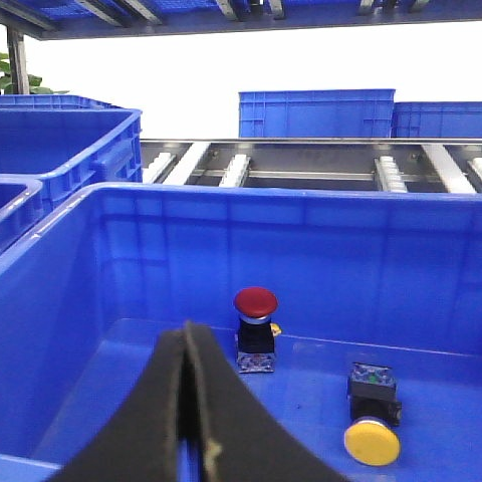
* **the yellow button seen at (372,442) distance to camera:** 349 mm
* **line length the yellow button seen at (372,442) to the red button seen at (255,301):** 135 mm
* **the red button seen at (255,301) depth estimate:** 423 mm
